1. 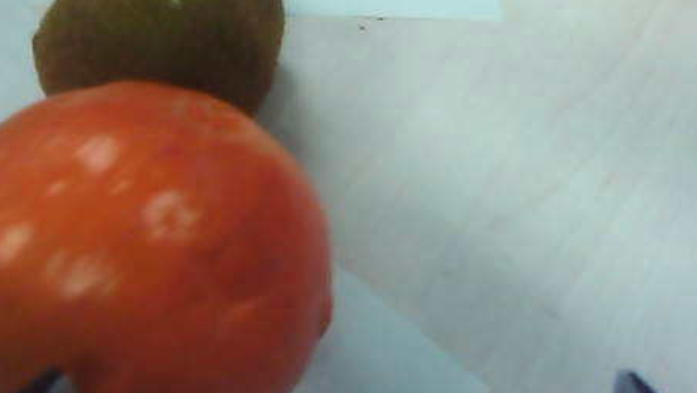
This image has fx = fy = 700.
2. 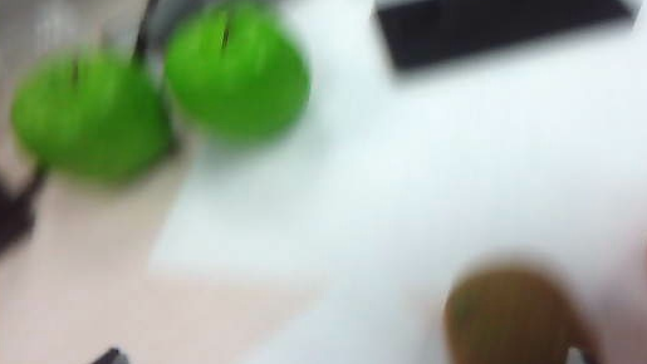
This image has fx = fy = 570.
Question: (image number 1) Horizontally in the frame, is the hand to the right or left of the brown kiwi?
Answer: right

